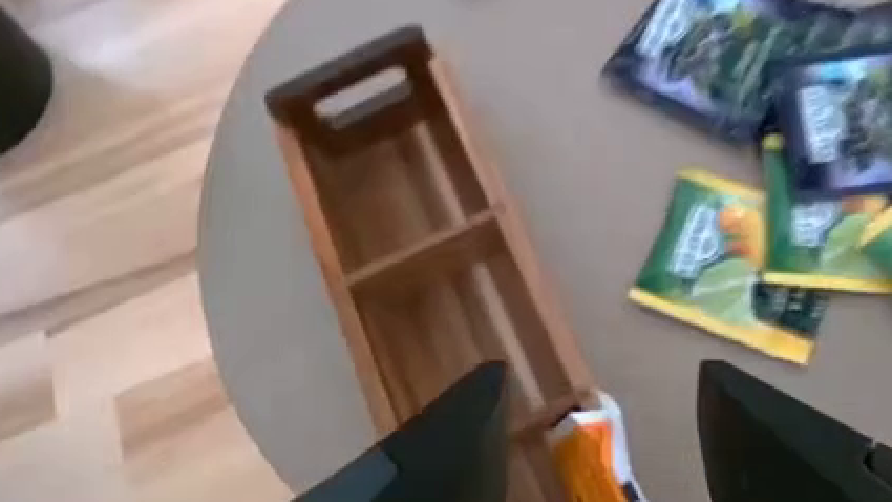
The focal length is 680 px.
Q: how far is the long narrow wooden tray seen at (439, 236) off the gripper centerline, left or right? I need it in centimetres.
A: 5.1 centimetres left.
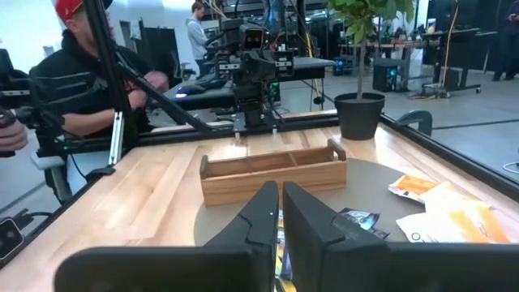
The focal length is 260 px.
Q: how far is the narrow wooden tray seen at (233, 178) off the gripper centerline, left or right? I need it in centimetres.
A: 5.0 centimetres left.
